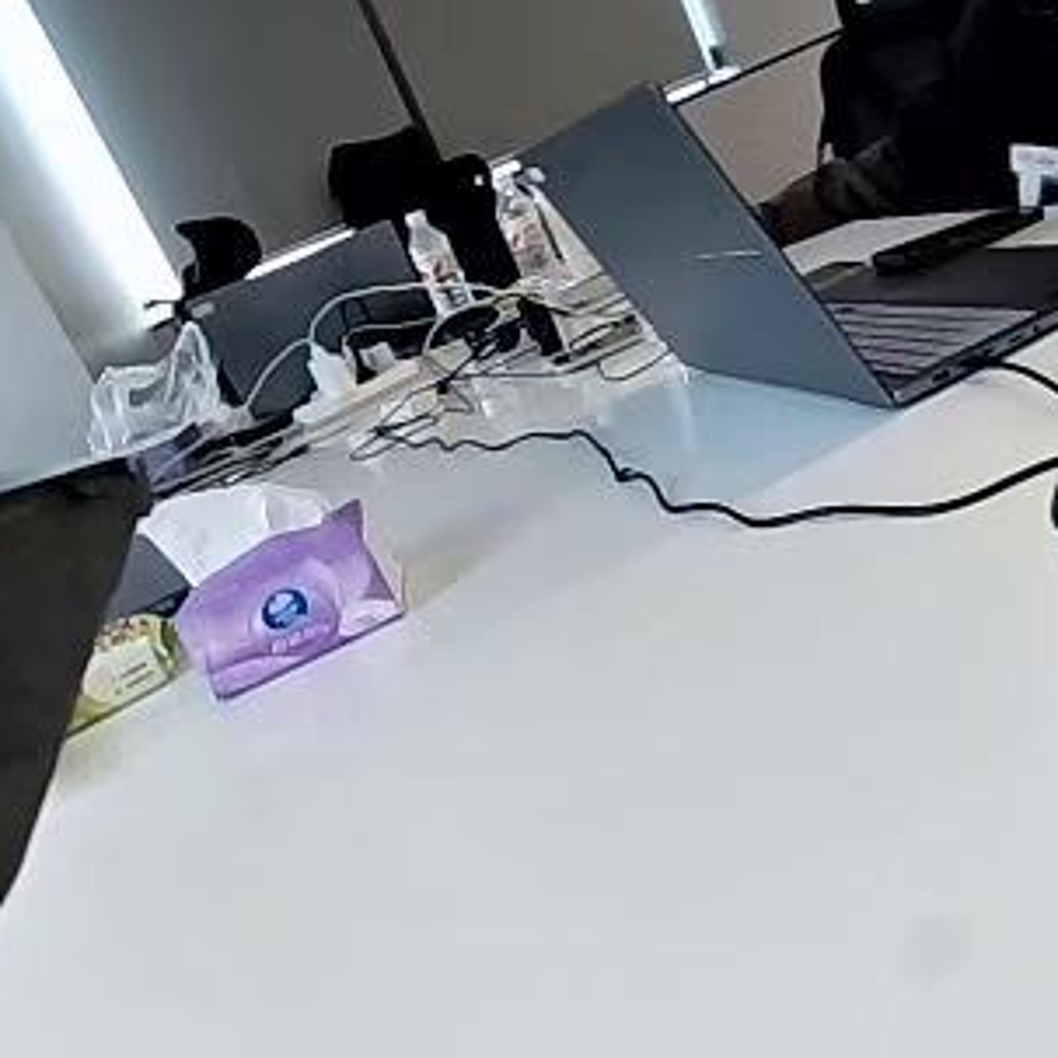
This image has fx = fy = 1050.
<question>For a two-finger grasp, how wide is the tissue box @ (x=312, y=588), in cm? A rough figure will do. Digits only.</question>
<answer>8</answer>
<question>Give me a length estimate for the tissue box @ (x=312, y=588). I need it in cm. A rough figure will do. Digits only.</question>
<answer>13</answer>
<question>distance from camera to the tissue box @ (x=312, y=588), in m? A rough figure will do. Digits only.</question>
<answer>0.66</answer>
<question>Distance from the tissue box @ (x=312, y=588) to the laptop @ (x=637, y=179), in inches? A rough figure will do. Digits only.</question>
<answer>14</answer>
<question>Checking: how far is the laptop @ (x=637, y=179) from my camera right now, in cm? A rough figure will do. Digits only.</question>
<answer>75</answer>
